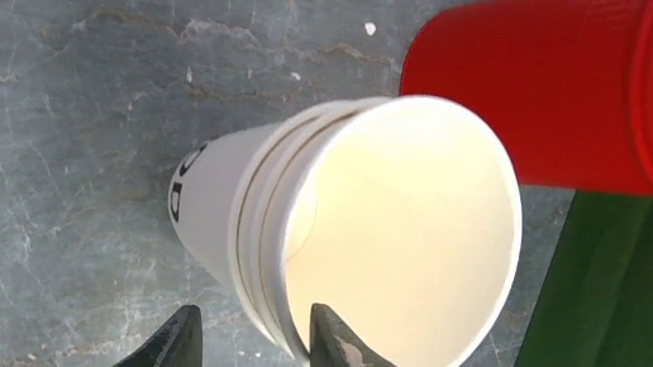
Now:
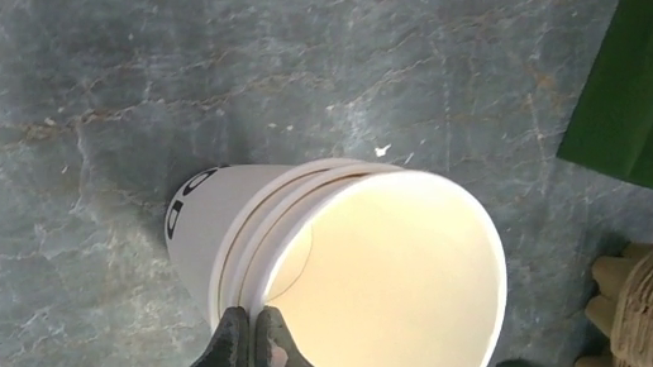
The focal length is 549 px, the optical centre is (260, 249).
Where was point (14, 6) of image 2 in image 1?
[13, 261]
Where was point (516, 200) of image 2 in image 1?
out of view
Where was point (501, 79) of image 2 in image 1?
hidden
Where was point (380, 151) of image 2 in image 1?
out of view
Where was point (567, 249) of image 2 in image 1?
out of view
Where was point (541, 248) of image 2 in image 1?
out of view
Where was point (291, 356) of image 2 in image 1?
on the gripper
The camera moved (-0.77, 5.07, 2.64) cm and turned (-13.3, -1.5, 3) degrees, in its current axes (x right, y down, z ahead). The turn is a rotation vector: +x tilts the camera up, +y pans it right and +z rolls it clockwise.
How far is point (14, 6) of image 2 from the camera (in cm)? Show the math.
Match in image 1: (13, 261)
Lens distortion: small
Corrected for the turn = (13, 261) rotated by (13.3, 1.5, -3) degrees = (23, 145)
Parallax in y = 145 − 6 = 139 px
Pixels from centre = 145 − 249 = -104 px
Depth = (focal length × move down − pixels from centre × move ahead) ÷ parallax = (549 × 5.07 − (-104) × 2.64) ÷ 139 = (2783.43 − (-274.56)) ÷ 139 = 3057.99 ÷ 139 = 22.0 cm
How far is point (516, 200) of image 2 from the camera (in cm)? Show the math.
Match in image 1: out of view, so can't triangulate
Depth ≈ 39.5 cm
